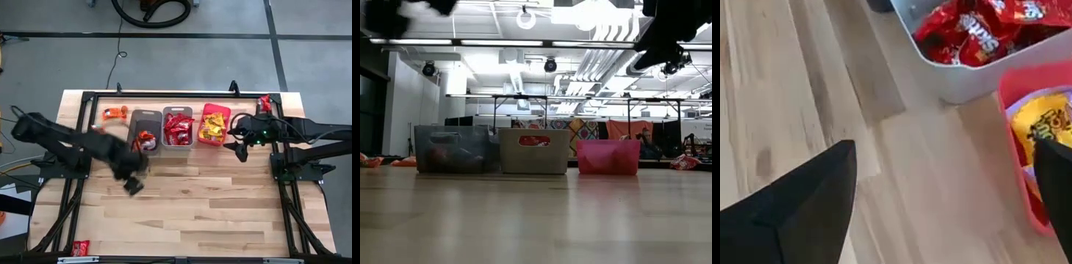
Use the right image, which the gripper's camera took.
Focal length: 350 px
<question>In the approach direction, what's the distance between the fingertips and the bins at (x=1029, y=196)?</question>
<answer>4.6 inches</answer>
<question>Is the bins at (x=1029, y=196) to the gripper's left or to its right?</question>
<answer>right</answer>
